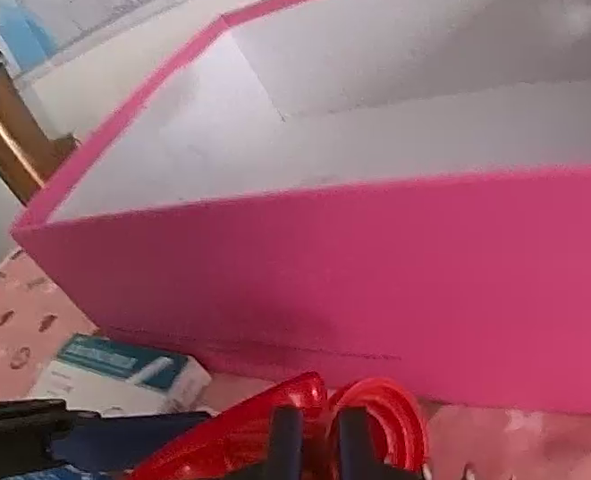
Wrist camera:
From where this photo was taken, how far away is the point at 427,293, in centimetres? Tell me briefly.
Seen from the camera, the point at 427,293 lies at a depth of 15.4 cm.
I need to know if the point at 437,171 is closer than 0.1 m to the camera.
Nope.
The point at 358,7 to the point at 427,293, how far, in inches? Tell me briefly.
Measured in 3D, the distance from the point at 358,7 to the point at 427,293 is 10.2 in.
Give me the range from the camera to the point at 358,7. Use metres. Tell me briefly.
Looking through the camera, the point at 358,7 is about 0.346 m away.
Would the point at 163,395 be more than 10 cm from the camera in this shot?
Yep.
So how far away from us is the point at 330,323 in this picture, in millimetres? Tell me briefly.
The camera sees the point at 330,323 at a depth of 187 mm.
